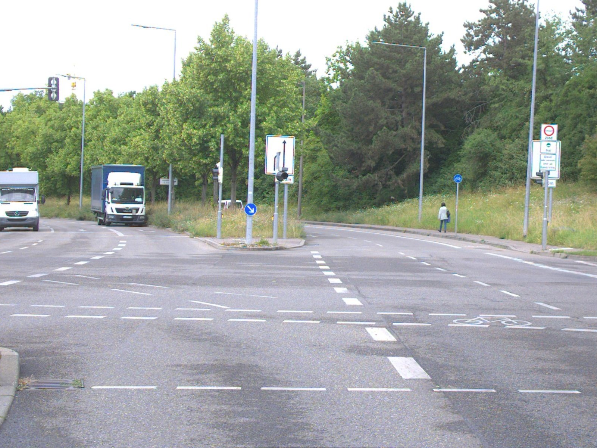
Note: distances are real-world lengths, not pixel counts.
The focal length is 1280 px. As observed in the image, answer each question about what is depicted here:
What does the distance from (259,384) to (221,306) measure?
8114 millimetres

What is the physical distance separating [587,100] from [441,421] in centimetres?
7352

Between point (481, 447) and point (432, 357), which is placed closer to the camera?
point (481, 447)

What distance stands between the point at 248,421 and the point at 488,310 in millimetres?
10523

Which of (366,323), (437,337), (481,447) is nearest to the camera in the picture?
(481,447)

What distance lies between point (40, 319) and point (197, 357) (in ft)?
14.9

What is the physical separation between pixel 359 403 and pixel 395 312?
849 cm

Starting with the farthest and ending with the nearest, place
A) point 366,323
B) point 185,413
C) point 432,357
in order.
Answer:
point 366,323 > point 432,357 > point 185,413

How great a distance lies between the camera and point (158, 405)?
9.48 m

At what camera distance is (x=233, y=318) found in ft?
54.9

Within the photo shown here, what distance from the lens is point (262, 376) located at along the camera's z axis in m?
11.1

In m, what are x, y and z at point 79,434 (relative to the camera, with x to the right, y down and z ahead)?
(-1.43, 1.36, 8.35)

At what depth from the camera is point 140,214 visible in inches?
3027

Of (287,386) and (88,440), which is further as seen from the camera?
(287,386)

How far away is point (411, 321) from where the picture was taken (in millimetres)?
16656

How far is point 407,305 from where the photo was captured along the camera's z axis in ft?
64.2

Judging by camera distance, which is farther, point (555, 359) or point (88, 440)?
point (555, 359)

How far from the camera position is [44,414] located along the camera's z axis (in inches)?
358

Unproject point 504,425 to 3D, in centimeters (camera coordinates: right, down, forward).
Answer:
(143, 138, 886)

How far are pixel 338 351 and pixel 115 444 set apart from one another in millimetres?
5105

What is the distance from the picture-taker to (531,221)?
6100 cm

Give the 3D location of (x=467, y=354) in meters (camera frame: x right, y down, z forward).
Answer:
(1.70, 1.30, 12.88)

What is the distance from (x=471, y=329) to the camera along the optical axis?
15676 millimetres
